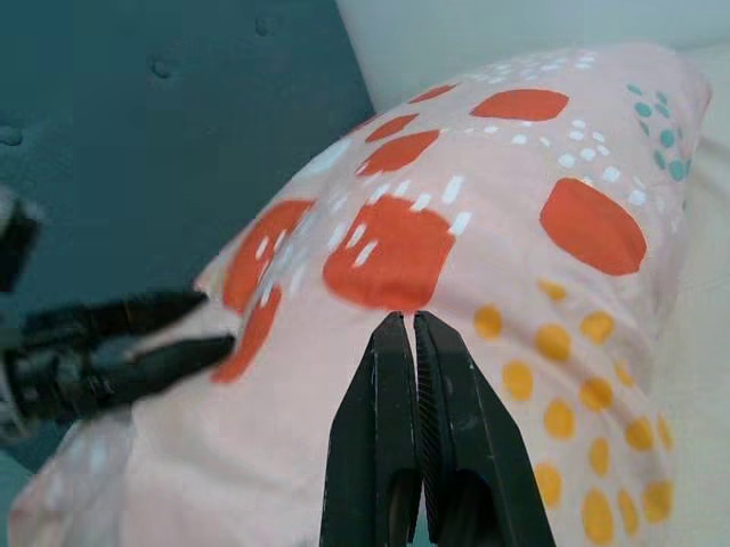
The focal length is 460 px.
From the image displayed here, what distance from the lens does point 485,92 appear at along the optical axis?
0.353 metres

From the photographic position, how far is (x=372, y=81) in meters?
1.004

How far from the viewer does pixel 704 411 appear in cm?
27.3

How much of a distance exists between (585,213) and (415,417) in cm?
20.5

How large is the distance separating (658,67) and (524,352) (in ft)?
1.070

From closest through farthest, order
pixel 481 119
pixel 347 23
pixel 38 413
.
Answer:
pixel 38 413 → pixel 481 119 → pixel 347 23

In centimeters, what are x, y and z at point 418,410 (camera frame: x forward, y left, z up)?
(7.5, -0.8, -2.3)

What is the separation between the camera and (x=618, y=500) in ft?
0.619

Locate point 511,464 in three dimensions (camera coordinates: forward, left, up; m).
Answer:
(0.068, -0.021, -0.029)

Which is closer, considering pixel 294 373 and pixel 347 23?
pixel 294 373

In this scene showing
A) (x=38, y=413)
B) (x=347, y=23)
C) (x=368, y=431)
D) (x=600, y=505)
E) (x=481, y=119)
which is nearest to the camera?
(x=368, y=431)

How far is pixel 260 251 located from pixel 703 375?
0.999 ft

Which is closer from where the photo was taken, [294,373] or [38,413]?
[294,373]

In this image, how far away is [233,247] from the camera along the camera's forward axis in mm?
392

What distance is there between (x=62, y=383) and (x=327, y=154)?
26.9cm

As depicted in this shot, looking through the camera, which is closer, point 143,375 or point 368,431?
point 368,431

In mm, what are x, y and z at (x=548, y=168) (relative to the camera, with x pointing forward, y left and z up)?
(256, -101, 56)

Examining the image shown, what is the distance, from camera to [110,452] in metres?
0.223

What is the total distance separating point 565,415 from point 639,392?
51mm

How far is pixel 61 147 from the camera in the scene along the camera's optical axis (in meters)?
0.548

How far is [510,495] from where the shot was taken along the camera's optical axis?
64 mm

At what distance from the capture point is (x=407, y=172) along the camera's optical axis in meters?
0.262

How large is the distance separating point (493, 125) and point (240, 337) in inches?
7.84
